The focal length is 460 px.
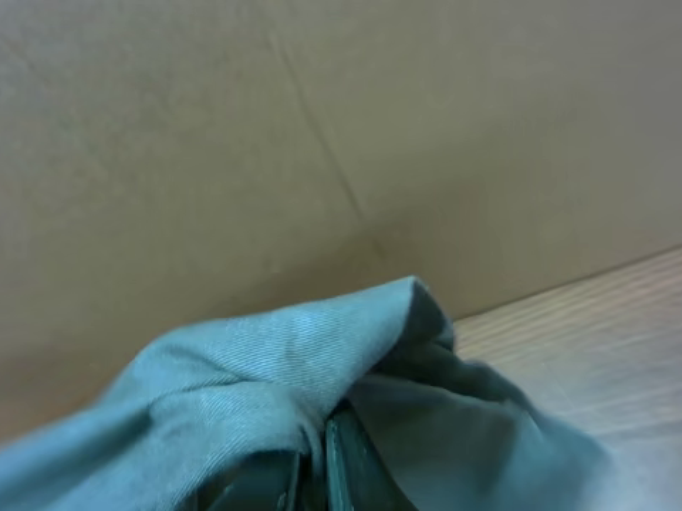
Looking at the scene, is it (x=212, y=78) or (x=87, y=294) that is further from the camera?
(x=87, y=294)

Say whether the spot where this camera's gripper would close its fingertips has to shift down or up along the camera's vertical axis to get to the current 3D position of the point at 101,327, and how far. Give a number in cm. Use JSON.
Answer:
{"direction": "down", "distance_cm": 3.9}

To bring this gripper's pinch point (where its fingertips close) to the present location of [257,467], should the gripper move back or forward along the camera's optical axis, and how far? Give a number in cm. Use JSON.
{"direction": "back", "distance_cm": 3.2}

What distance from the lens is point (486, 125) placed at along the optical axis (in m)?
0.36

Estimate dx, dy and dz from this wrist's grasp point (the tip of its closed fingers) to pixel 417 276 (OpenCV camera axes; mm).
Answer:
(85, -13, 394)

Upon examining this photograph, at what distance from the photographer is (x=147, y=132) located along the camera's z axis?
0.31m

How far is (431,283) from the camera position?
0.50 metres

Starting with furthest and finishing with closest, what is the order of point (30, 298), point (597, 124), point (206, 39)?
point (30, 298), point (597, 124), point (206, 39)

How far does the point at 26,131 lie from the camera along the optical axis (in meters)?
0.29

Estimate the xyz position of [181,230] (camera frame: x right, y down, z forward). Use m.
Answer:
(-0.135, -0.021, 0.381)

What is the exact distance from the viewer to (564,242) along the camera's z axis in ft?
1.59

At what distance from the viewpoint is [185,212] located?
14.38 inches

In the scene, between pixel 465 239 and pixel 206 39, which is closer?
pixel 206 39

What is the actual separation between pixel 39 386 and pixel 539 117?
59.8 cm

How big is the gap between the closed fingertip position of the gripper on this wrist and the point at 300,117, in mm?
264

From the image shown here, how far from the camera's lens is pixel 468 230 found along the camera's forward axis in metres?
0.45

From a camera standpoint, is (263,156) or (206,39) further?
(263,156)

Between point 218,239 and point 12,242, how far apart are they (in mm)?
163

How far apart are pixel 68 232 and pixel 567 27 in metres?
0.39

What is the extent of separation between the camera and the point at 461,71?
322mm

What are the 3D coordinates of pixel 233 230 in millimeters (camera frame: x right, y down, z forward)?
(-93, -21, 392)

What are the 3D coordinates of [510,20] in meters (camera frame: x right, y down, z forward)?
(0.109, -0.151, 0.301)

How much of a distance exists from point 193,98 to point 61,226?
15.8cm

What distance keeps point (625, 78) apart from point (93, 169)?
0.40 metres

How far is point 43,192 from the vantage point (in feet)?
1.06

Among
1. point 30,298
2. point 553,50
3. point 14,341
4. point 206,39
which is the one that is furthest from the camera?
point 14,341

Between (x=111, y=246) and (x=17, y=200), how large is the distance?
0.08 metres
